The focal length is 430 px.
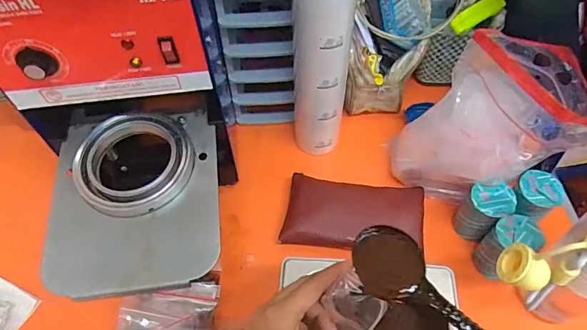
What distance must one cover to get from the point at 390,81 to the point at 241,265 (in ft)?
1.07

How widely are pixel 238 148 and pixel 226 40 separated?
16.5cm

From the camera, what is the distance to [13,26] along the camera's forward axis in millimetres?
361

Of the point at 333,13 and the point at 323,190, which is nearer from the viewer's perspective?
the point at 333,13

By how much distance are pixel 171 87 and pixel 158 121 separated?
0.06m

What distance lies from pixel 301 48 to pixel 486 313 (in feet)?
1.29

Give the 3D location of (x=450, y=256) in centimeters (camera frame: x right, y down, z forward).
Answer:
(20.4, 11.9, 55.5)

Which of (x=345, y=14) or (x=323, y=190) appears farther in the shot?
(x=323, y=190)

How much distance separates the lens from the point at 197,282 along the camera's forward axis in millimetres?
506

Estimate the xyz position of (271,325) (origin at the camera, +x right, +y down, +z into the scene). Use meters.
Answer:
(-0.016, 0.111, 0.297)

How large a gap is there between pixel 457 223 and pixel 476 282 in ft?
0.25

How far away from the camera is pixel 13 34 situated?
0.36 metres

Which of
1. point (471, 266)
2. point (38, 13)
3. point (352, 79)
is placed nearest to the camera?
point (38, 13)

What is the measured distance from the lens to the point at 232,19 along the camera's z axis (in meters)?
0.53

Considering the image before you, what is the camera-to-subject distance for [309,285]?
0.32 metres

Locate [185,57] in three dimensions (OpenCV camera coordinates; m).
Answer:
(-0.101, -0.101, 0.402)

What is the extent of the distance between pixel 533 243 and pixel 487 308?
114mm

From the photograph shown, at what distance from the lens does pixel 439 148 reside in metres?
0.52

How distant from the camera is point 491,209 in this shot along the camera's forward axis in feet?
1.60

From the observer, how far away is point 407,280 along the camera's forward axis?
0.27 metres

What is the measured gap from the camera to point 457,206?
574mm

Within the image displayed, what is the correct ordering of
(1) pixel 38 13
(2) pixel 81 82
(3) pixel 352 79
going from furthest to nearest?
(3) pixel 352 79
(2) pixel 81 82
(1) pixel 38 13
